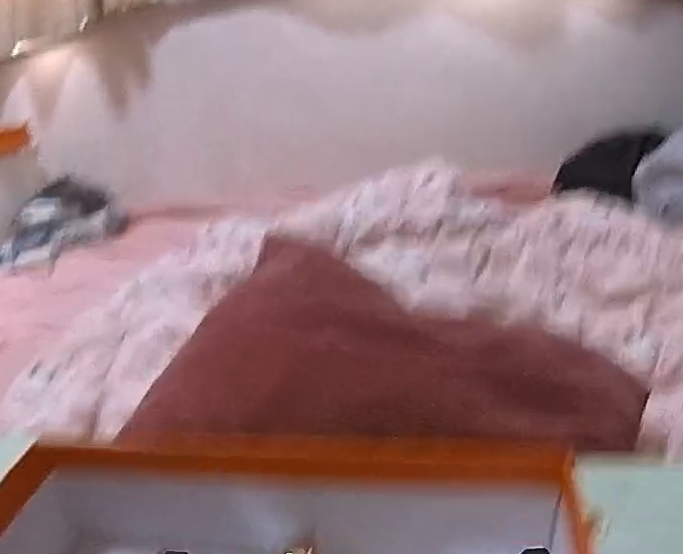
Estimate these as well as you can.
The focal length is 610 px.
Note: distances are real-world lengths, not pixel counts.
<question>Between the spot at x=149, y=19 and the spot at x=667, y=536, how far is it?</question>
<answer>1.451 m</answer>
<question>Would the spot at x=667, y=536 be more than 0.2 m from the camera in this shot?</question>
<answer>yes</answer>
<question>Given the spot at x=117, y=255 and the spot at x=252, y=405, return the one farther from the camera.</question>
<answer>the spot at x=117, y=255</answer>
<question>Judging from the image, how far is the spot at x=674, y=96 from the spot at x=252, y=405?</question>
<answer>1.112 m</answer>
